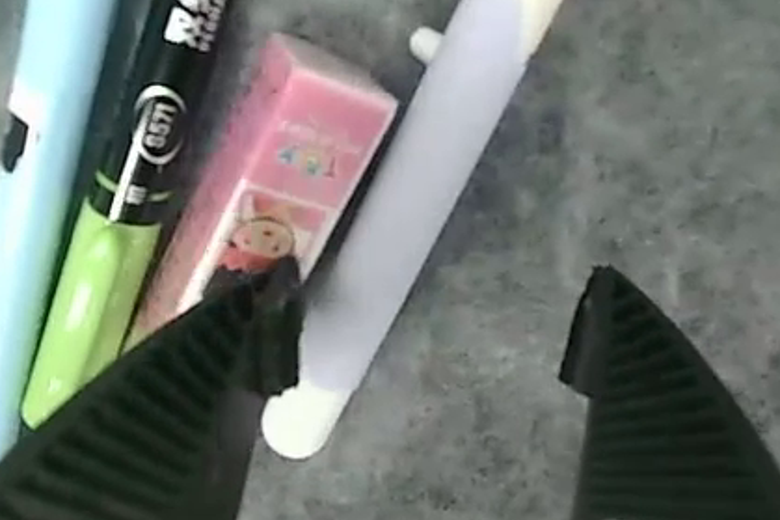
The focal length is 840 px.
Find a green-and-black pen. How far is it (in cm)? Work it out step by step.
Pixel: (127, 204)
Edges: (134, 50), (208, 75)
Apparent span = √((208 − 134)² + (75 − 50)²) = 78 px
Physical span ≈ 1.1 cm
Depth = focal length × physical span / apparent span = 840 × 1.1 / 78 = 11.8 cm
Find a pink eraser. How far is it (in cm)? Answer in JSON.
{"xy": [309, 123], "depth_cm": 11.3}
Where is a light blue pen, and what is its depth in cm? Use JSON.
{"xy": [8, 245], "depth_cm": 12.6}
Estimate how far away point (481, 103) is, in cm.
11.8
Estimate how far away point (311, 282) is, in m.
0.134
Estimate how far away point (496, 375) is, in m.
0.140
